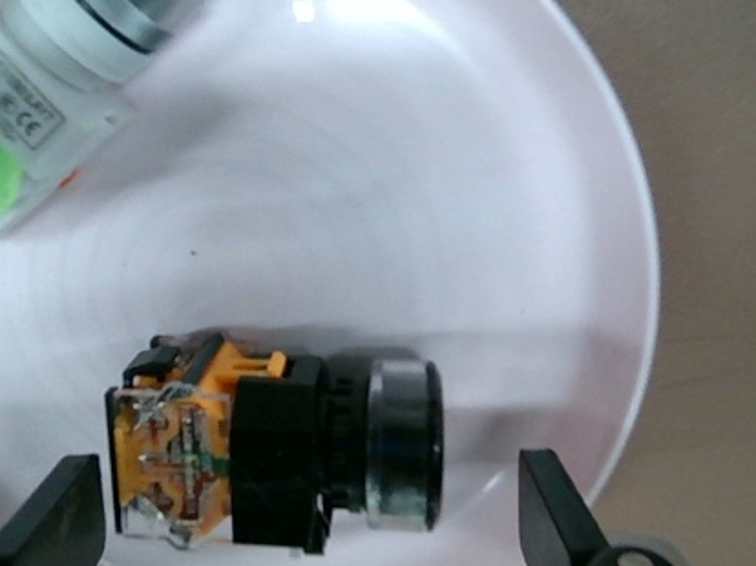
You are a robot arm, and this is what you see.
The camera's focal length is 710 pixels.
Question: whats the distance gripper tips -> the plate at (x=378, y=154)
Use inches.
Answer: I'd put it at 2.9 in.

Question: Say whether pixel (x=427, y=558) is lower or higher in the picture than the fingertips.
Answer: In the picture, pixel (x=427, y=558) appears lower than the fingertips.

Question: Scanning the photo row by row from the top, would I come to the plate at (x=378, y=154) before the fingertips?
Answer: Yes.

